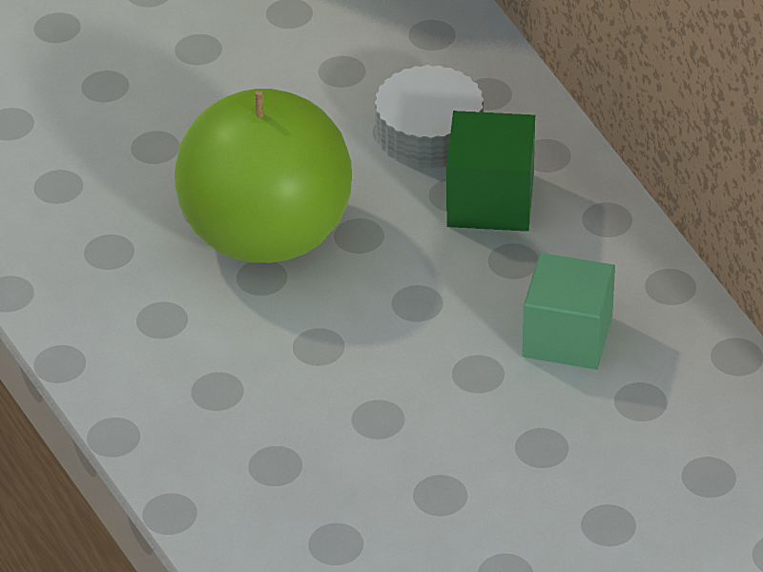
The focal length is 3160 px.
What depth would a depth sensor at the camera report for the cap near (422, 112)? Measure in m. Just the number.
1.139

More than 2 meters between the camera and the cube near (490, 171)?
No

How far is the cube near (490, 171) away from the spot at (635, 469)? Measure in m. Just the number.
0.126

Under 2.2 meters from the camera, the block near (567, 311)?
Yes

